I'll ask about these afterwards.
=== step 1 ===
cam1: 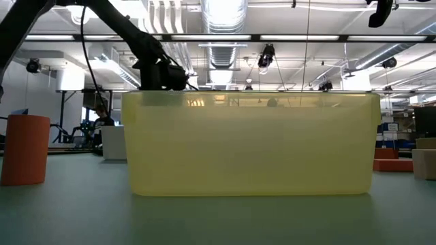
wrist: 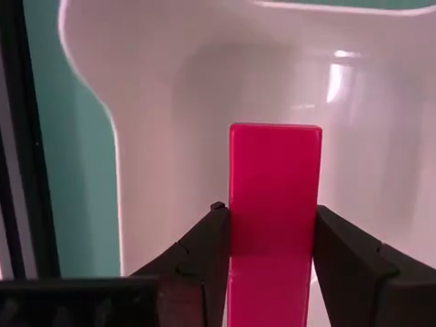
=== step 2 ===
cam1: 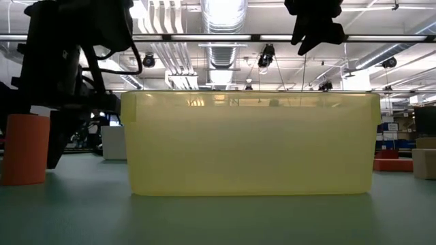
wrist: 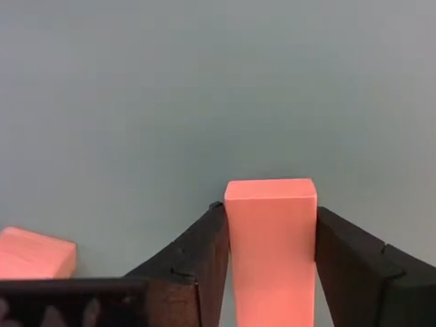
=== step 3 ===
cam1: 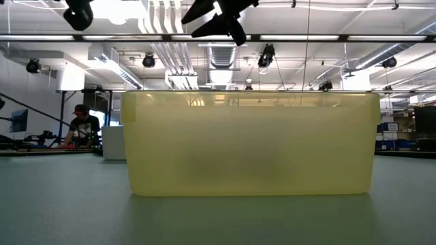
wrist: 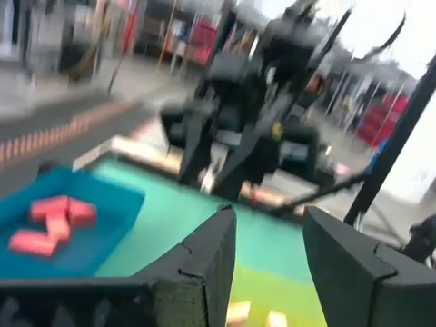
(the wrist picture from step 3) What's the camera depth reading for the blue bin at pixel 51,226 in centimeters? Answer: That's 47.6 centimetres.
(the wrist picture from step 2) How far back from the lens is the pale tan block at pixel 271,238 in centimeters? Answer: Looks like 9.2 centimetres.
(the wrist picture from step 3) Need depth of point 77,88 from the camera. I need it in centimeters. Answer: Roughly 296.2 centimetres.
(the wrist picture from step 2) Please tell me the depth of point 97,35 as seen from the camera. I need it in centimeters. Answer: Point 97,35 sits about 9.4 centimetres away.
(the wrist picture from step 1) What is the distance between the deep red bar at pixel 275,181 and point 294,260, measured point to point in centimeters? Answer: approx 2.7 centimetres
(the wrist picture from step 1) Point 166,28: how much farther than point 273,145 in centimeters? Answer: Just about 4.1 centimetres.
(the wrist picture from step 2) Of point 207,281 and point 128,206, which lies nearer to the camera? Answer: Should be point 207,281.
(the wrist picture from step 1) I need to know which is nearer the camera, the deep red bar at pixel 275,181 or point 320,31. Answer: That would be the deep red bar at pixel 275,181.
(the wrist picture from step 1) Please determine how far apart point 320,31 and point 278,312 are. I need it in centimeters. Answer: Around 11.6 centimetres.
